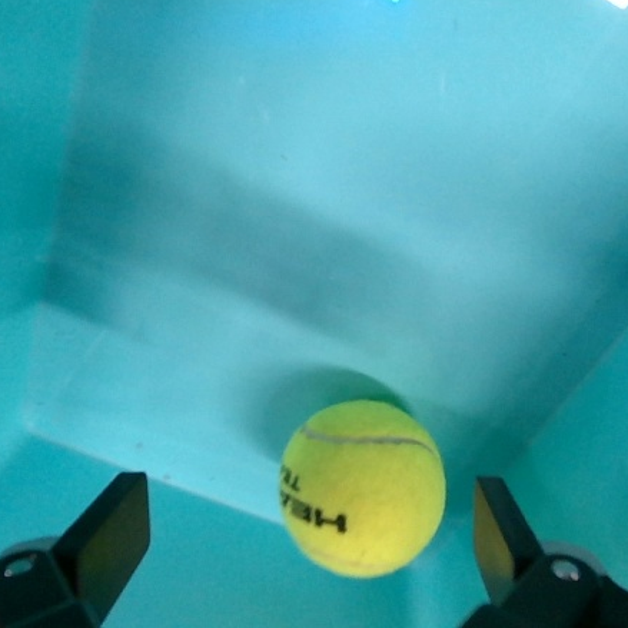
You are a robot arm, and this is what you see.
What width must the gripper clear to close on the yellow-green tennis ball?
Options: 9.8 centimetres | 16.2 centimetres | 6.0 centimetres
6.0 centimetres
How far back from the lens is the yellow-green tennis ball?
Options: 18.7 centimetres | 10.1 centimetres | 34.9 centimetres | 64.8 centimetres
18.7 centimetres
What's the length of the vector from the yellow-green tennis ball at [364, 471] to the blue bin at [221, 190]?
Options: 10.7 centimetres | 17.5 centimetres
10.7 centimetres
